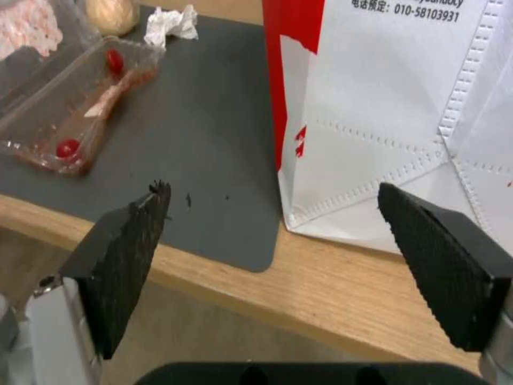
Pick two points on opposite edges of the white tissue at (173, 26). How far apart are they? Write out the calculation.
Real span ≈ 8.4 cm
Opposite edges: (146, 29), (195, 24)
Apparent span = √((195 - 146)² + (29 - 24)²) = 49 px
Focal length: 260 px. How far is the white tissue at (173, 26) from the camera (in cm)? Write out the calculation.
Distance = focal length × real span / apparent span = 260 × 8.4 / 49 = 44.6 cm
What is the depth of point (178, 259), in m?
0.249
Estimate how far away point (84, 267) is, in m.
0.075
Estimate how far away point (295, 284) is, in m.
0.236
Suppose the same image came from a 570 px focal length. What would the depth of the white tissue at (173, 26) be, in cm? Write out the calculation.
Distance = focal length × real span / apparent span = 570 × 8.4 / 49 = 97.7 cm
